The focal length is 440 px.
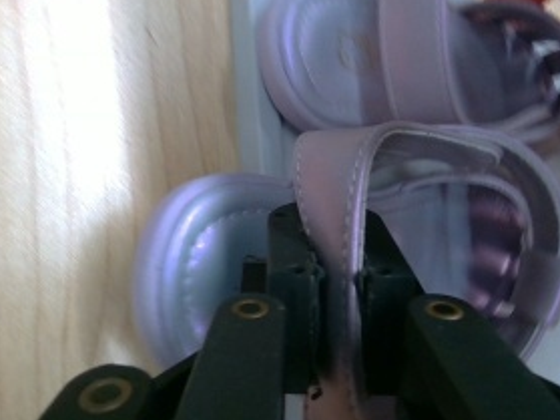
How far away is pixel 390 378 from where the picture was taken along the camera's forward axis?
0.078 m

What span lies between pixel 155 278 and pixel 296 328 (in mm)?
40

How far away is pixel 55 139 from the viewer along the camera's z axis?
117 millimetres

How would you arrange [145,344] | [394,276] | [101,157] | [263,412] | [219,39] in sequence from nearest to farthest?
1. [263,412]
2. [394,276]
3. [145,344]
4. [101,157]
5. [219,39]

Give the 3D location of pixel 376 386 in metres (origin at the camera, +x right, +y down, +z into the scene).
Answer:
(0.018, 0.032, 0.079)

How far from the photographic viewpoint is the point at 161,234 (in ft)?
0.347

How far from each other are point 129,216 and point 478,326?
3.73 inches

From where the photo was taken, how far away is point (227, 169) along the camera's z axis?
0.137 m

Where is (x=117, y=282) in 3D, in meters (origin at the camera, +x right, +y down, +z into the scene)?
(-0.043, 0.019, 0.116)

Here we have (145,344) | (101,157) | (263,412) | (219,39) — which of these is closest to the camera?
(263,412)

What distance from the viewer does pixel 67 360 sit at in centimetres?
11.4

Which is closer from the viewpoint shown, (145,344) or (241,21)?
(145,344)

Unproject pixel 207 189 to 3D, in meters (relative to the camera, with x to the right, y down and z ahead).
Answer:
(-0.019, -0.005, 0.114)

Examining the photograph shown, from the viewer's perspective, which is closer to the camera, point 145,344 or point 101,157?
point 145,344

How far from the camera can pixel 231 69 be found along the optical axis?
0.490ft

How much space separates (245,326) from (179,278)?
0.042 m

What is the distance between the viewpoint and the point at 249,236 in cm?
12.2

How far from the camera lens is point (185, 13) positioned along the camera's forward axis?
0.466ft

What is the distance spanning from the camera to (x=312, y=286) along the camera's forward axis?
79mm

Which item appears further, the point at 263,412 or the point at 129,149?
the point at 129,149

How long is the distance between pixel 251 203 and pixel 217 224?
1.2 cm

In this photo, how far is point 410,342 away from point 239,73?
0.362 feet
